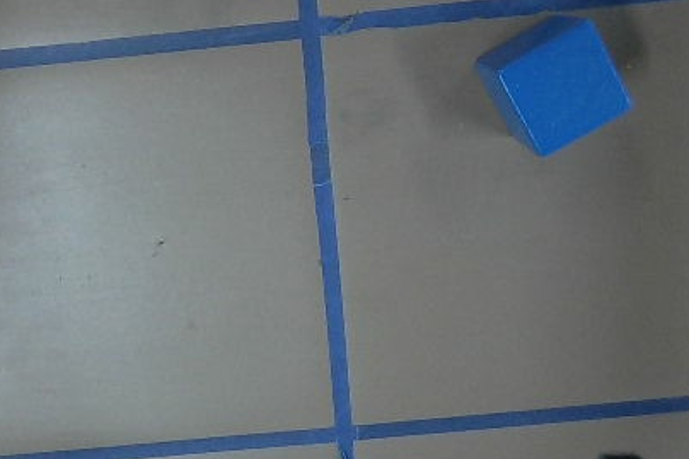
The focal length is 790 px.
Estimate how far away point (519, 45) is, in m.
0.393
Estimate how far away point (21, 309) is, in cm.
45.4
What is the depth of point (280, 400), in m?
0.468
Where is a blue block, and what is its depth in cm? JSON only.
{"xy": [555, 87], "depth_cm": 37.0}
